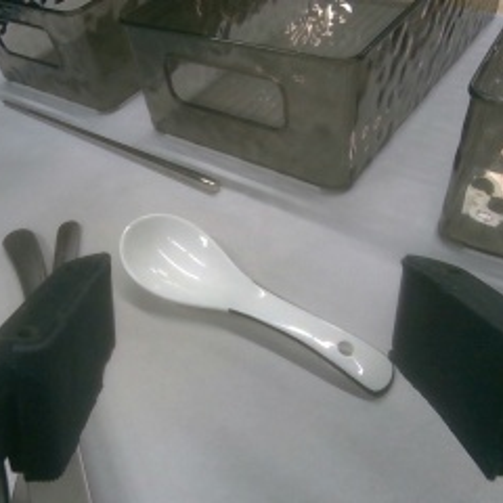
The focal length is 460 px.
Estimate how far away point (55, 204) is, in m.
0.284
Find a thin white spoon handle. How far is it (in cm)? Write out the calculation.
Position in the image: (342, 348)
Opposite edges: (251, 297), (390, 380)
Size in the image = sqrt((390 - 251)^2 + (380 - 297)^2) = 162 px
True size ≈ 6.6 cm
Depth = focal length * true size / size in the image = 460 * 6.6 / 162 = 18.7 cm
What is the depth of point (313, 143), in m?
0.237
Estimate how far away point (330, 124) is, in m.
0.222
